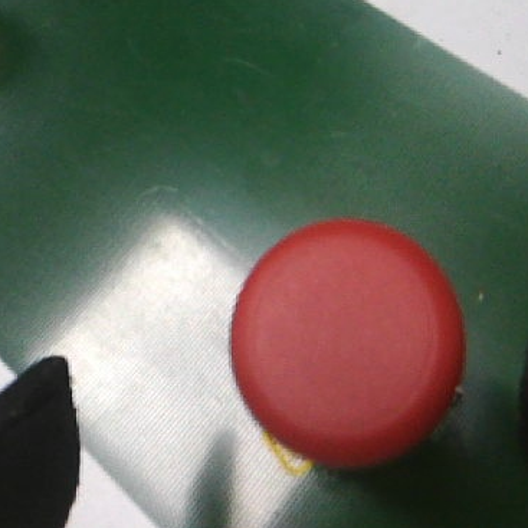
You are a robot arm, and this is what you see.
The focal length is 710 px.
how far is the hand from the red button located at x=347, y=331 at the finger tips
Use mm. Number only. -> 28
